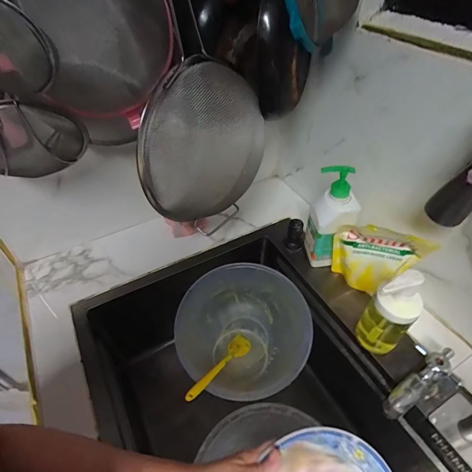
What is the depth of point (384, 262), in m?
0.50
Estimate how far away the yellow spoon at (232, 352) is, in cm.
57.4
